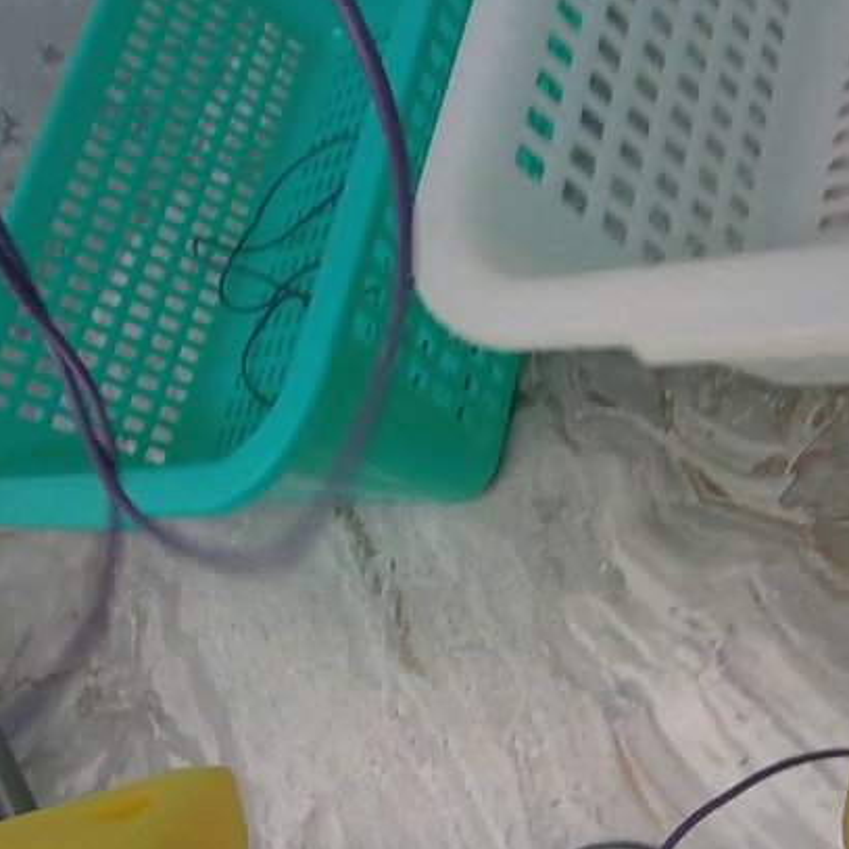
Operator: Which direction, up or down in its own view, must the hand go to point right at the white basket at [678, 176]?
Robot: up
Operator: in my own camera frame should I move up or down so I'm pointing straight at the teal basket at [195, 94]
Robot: up
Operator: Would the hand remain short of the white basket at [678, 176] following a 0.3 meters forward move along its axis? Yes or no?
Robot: no
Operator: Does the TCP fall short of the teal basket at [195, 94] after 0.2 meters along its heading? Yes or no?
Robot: yes
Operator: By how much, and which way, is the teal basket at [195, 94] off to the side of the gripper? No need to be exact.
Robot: 0.17 meters to the left
